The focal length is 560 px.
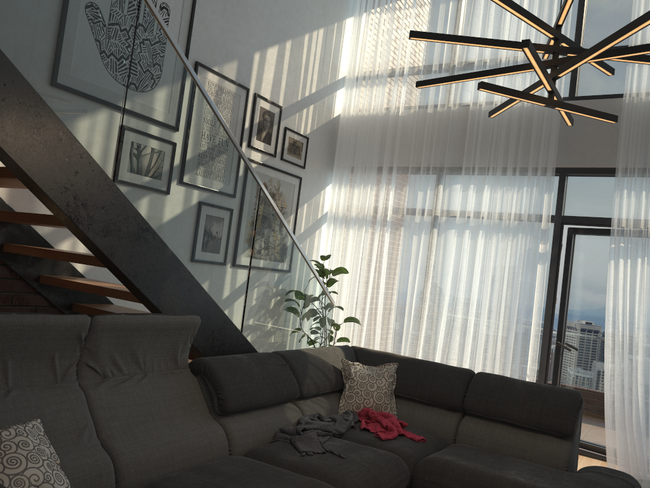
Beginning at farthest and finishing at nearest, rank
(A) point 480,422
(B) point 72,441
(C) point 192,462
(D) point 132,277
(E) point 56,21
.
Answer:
(A) point 480,422 > (D) point 132,277 > (C) point 192,462 > (E) point 56,21 > (B) point 72,441

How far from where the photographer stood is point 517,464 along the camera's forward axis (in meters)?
2.96

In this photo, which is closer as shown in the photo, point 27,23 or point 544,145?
point 27,23

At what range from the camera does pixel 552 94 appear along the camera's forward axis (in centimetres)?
206

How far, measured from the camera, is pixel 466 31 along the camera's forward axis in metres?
5.58

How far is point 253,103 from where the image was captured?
5.11 metres

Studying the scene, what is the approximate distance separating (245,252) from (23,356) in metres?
1.48

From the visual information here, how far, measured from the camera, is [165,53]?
280 cm

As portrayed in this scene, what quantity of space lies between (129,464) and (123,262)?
2.96 ft

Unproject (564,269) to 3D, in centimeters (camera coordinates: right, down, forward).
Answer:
(223, 23, 525)

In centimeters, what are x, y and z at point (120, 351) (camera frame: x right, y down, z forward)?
(-91, 48, 252)

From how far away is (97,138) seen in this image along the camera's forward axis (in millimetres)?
2517

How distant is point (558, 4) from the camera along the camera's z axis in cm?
509

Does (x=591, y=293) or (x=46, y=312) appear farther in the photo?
(x=591, y=293)

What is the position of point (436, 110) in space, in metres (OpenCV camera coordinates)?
(1.14, -1.37, 5.75)

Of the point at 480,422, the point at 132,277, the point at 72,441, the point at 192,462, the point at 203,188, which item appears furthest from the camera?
the point at 480,422

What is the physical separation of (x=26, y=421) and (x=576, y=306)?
4.62 metres

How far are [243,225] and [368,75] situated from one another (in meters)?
3.34

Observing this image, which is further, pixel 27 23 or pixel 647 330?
pixel 647 330

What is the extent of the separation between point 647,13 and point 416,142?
4131 mm

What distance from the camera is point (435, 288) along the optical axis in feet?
17.8

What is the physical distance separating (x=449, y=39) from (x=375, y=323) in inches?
160

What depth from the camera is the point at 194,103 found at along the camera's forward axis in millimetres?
2982
